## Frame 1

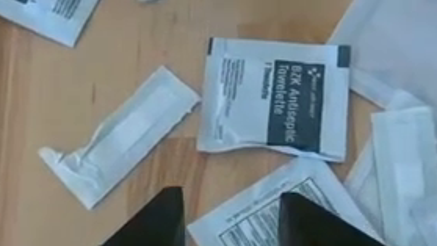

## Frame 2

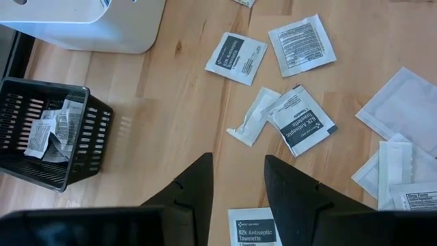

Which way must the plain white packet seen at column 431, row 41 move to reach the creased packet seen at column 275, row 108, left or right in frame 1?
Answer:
Left
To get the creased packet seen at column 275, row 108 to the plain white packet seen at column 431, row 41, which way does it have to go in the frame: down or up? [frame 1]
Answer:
Up
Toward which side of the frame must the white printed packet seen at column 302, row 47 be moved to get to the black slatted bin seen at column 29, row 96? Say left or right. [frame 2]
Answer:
Left
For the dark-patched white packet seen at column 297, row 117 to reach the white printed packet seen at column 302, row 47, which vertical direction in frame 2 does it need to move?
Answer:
Up
